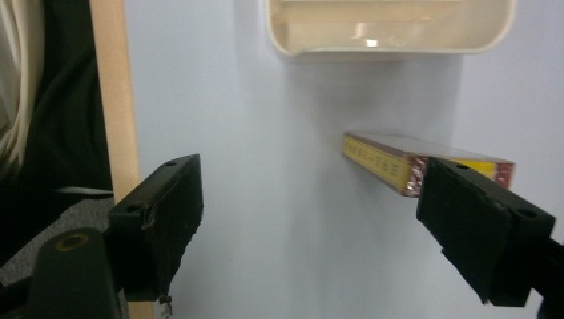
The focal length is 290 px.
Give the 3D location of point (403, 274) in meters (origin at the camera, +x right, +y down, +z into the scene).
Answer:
(0.127, 0.120, 0.299)

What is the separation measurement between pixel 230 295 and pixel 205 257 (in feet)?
0.160

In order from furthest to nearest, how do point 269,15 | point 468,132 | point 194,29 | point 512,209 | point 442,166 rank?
point 468,132 > point 194,29 > point 269,15 > point 442,166 > point 512,209

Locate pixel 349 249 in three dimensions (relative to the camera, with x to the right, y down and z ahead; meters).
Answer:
(0.068, 0.090, 0.289)

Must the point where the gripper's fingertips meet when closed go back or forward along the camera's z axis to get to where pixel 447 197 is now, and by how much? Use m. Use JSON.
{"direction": "back", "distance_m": 0.027}

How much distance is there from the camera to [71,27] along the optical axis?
10.84 inches

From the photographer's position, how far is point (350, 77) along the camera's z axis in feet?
0.848

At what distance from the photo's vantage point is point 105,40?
24.0 centimetres

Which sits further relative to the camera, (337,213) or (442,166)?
(337,213)

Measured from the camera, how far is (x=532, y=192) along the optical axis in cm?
29.1

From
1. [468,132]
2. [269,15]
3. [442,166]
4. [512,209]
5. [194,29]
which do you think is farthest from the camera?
[468,132]

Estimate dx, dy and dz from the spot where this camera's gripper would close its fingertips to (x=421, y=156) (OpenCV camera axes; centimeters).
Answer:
(6.4, -0.8, 3.8)

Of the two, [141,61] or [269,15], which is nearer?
[269,15]

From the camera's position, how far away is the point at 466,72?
0.868 ft

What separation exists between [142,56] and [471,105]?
300mm

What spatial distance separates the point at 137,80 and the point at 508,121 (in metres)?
0.344

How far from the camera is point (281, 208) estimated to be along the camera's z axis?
0.276m

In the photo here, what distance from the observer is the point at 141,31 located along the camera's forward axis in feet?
0.785

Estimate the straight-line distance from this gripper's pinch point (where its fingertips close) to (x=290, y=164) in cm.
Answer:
15.7

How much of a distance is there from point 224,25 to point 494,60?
246 millimetres

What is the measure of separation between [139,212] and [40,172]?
0.332 metres

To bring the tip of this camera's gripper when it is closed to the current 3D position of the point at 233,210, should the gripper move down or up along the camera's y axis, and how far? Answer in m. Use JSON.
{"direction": "down", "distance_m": 0.042}

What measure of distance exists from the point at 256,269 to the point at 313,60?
0.203m

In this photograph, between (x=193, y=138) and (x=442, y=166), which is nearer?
(x=442, y=166)

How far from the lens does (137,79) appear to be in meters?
0.246

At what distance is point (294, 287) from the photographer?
0.960 feet

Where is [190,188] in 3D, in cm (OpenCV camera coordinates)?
(-2.8, 0.9, 8.8)
